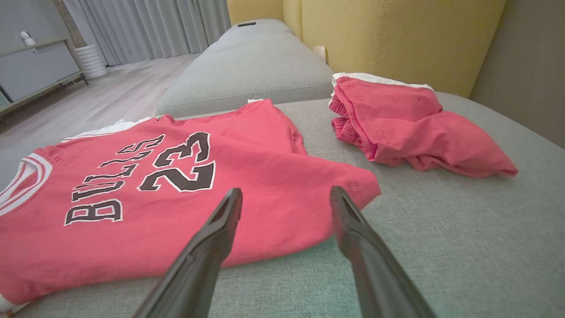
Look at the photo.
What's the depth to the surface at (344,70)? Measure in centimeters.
67.5 centimeters
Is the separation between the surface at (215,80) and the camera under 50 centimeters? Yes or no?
no
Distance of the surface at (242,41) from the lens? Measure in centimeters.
108.4 centimeters
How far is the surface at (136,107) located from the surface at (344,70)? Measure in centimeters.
161.7 centimeters
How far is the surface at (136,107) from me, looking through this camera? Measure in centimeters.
161.9 centimeters
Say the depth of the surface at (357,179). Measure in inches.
5.8 inches
